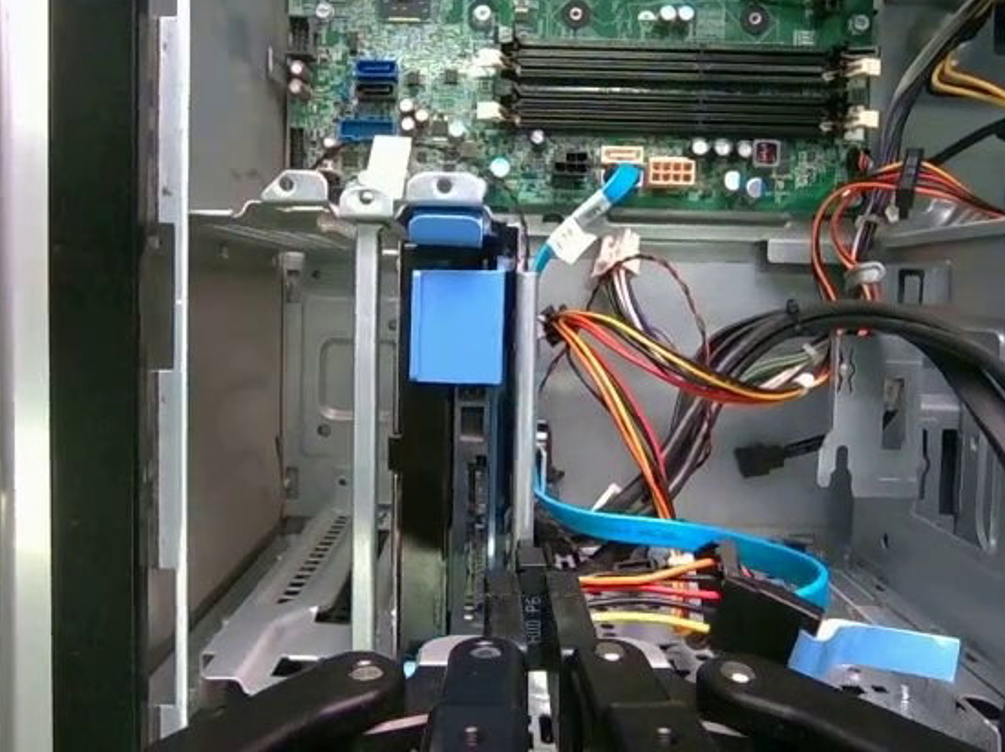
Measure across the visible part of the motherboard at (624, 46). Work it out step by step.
Actual size ≈ 24.3 cm
Endpoints: (289, 46), (870, 46)
Size in the image = 870 - 289 = 581 px
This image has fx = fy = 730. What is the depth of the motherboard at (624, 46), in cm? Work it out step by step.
Distance from the camera = focal length × actual size / size in the image = 730 × 24.3 / 581 = 30.5 cm
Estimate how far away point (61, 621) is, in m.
0.154
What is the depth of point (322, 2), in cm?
30.1
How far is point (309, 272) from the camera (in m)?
0.322
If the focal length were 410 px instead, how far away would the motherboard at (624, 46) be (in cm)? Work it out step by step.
Distance from the camera = focal length × actual size / size in the image = 410 × 24.3 / 581 = 17.1 cm
